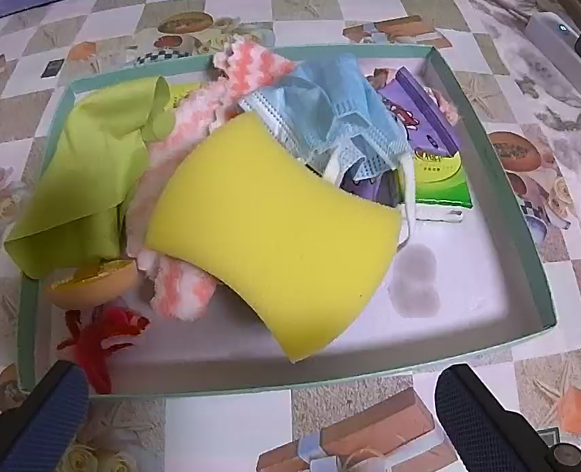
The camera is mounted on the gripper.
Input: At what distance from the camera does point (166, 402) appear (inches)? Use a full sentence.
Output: The z-distance from the camera to point (166, 402) is 7.9 in.
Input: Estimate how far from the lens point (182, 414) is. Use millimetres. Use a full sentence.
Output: Point (182, 414) appears at a camera distance of 198 mm.
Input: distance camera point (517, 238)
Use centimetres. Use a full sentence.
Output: From the viewpoint of this photo, point (517, 238) is 23.0 cm away.
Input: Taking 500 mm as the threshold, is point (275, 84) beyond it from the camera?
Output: No
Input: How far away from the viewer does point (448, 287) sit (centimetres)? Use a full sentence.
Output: The camera sees point (448, 287) at a depth of 23.2 cm.
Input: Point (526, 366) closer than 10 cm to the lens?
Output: No
